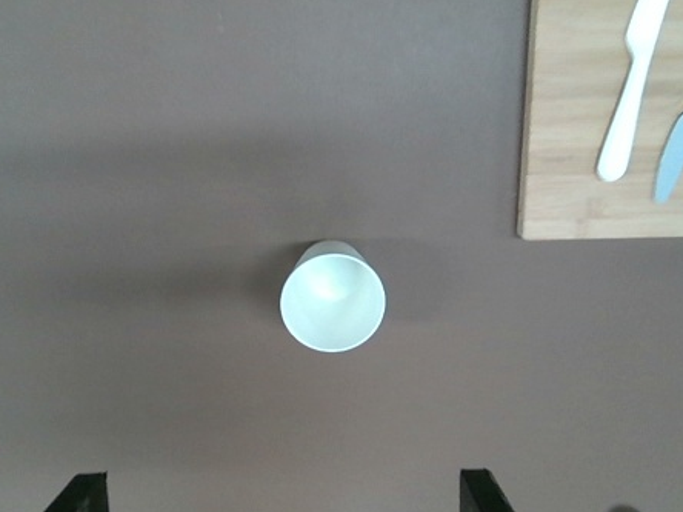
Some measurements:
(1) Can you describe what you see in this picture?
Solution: A white cup stands on a plain grey-brown surface, with part of a wooden board holding a white utensil and a light blue blade-shaped piece at the upper right, and two dark gripper fingers at the bottom edge.
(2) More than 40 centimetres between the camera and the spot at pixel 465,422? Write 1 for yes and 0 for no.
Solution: 1
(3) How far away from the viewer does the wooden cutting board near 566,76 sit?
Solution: 46.5 centimetres or so.
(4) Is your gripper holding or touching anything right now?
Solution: No, your gripper is open and isn't holding or touching anything.
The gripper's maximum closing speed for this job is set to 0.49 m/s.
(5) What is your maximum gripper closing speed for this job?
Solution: 0.49 m/s
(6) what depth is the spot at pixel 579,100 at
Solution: Roughly 47.0 centimetres from the viewpoint.
